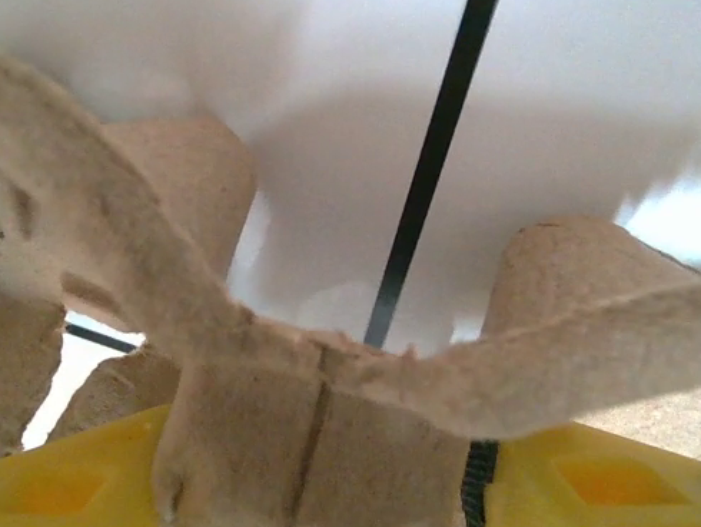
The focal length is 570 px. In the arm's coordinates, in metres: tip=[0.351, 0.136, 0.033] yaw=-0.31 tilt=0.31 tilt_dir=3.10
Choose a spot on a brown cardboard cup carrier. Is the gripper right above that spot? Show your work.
Brown cardboard cup carrier: at (665, 337)
Going straight down, the gripper lands at: (361, 339)
Error right in the image: about 0.037 m
Error up in the image: about 0.040 m
Image right, in the arm's axes = (cos(yaw), sin(yaw)) = (cos(-0.31), sin(-0.31)) = (0.952, -0.305)
Image up, in the arm's axes = (-sin(yaw), cos(yaw)) = (0.305, 0.952)
Move = error right * image right + error up * image up = 0.037 * (0.952, -0.305) + 0.040 * (0.305, 0.952) = (0.047, 0.027) m
New position = tip + move = (0.351, 0.136) + (0.047, 0.027) = (0.398, 0.163) m
Length of the move = sqrt(0.047^2 + 0.027^2) = 0.054 m
Lined up (within 0.02 m)? 0.054 >= 0.02, so no
